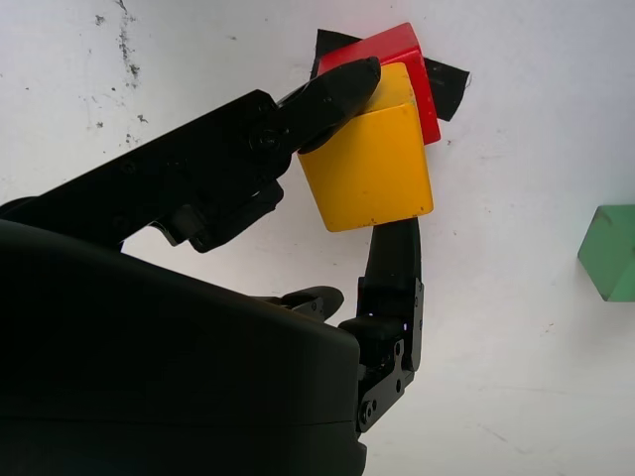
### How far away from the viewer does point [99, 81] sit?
Approximately 23.1 centimetres

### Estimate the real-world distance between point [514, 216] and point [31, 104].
Approximately 32.6 centimetres

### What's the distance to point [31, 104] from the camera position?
Approximately 24.4 centimetres

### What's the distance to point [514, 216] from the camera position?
Approximately 27.0 centimetres

